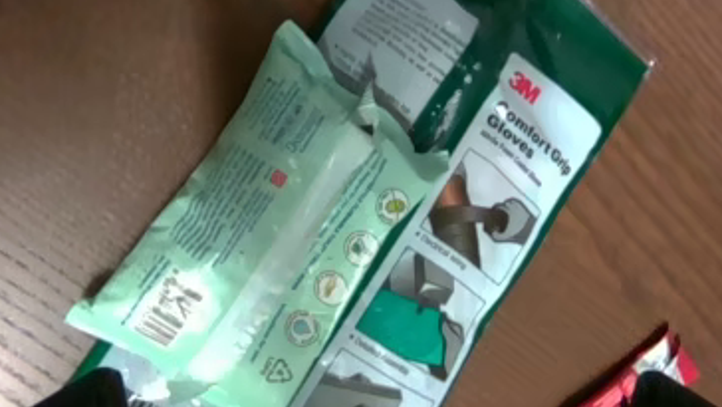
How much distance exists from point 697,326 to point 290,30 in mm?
256

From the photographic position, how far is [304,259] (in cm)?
22.7

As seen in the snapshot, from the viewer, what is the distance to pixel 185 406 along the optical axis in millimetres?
241

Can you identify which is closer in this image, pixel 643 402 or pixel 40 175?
pixel 643 402

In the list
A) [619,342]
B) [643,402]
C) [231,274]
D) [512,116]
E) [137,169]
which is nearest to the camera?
[643,402]

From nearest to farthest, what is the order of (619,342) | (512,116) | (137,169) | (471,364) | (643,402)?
(643,402)
(137,169)
(512,116)
(471,364)
(619,342)

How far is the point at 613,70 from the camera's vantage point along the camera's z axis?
0.292 m

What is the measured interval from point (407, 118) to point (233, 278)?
0.093 m

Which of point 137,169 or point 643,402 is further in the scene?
point 137,169

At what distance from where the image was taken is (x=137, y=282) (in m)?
0.217

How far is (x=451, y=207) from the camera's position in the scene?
26.1 centimetres

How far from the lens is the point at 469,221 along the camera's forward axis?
0.264 meters

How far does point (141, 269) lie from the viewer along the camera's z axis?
218 millimetres

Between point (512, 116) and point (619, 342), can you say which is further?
point (619, 342)

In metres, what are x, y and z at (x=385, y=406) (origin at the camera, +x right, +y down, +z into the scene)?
(0.010, 0.080, 0.260)

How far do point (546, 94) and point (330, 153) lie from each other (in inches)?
4.32

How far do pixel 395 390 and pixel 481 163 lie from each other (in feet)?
0.321

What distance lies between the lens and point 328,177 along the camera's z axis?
22.3 cm

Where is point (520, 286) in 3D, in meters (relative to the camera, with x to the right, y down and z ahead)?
(0.073, 0.038, 0.296)

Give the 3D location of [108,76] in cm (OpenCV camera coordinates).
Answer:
(-9.2, -4.6, 23.4)

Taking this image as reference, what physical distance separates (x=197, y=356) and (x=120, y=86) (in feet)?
0.332

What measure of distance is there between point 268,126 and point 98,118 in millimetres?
66

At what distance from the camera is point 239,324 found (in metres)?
0.224
